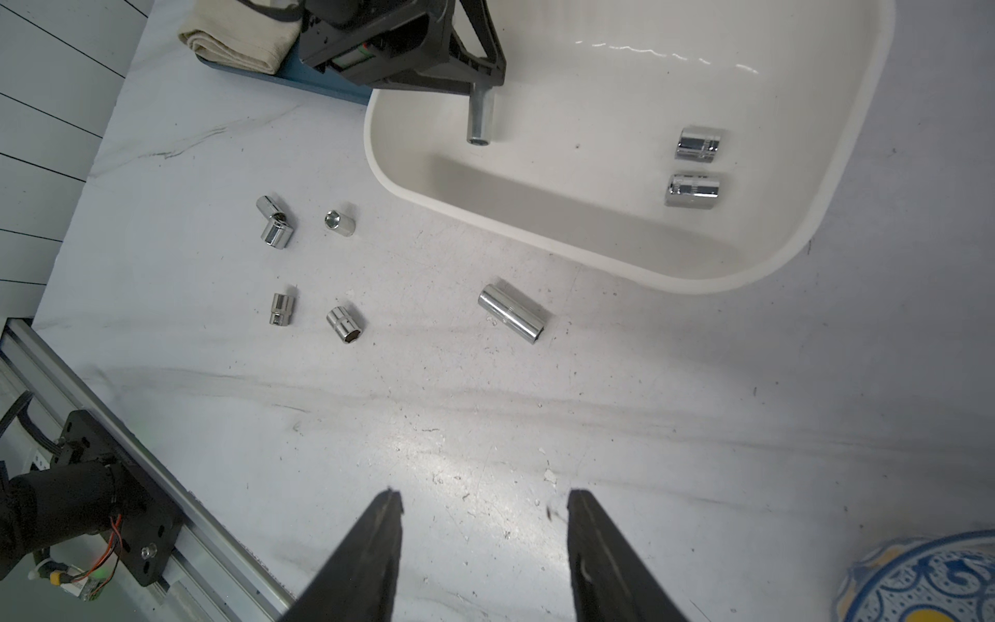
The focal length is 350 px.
How far ahead of your fingertips is the socket near (481, 116), counting only the way the gripper faces? -> Close to 8.3 inches.
For the gripper to line up with the socket near (481, 116), what vertical move in the tool frame is needed? -> Go 3.7 inches up.
